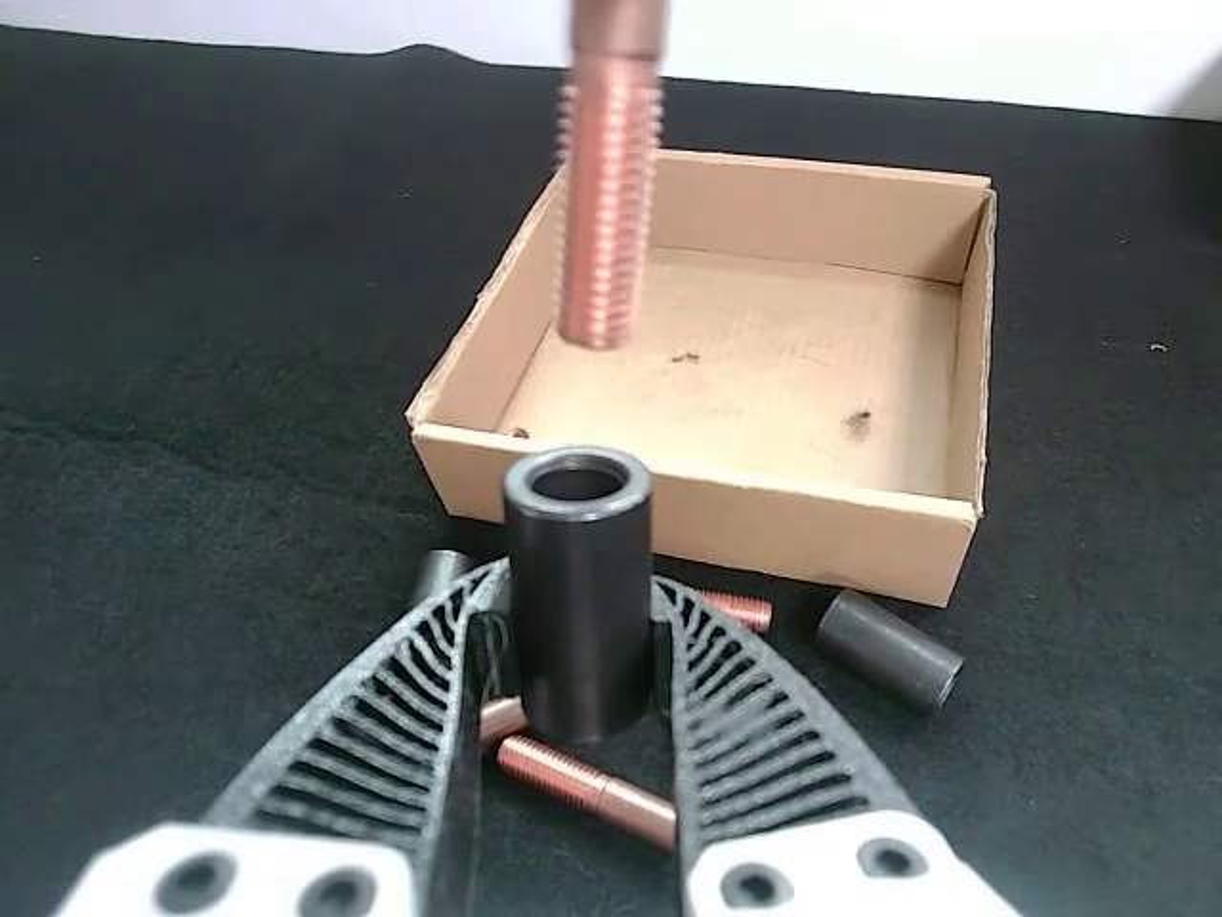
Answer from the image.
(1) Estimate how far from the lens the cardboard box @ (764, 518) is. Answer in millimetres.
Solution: 268mm
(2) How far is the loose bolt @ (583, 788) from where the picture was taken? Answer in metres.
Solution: 0.226m
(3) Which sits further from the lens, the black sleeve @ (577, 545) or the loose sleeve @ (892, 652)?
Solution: the loose sleeve
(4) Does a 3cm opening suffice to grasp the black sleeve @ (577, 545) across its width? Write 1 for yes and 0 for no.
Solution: 1
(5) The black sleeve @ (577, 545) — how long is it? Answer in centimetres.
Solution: 4.3cm
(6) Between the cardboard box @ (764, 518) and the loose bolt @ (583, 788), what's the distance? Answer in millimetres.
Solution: 96mm
